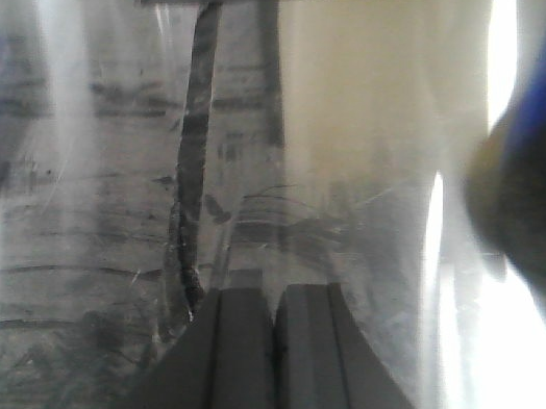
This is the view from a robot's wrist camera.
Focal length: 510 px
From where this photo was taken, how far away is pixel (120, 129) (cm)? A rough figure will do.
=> The camera is 30 cm from pixel (120, 129).
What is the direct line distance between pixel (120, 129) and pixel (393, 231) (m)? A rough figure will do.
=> Straight line: 0.17 m.
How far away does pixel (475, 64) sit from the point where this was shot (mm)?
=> 330 mm from the camera.
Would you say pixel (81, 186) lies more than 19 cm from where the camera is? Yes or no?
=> yes
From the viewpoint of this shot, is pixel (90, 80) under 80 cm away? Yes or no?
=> yes
